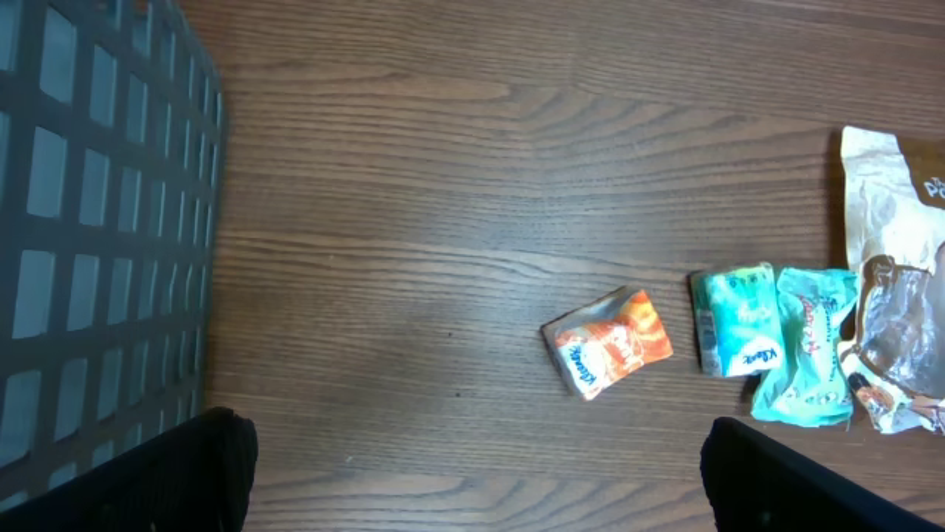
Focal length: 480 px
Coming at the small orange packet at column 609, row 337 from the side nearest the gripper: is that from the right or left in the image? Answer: Left.
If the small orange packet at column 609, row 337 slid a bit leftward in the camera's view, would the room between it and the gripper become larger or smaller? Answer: Smaller.
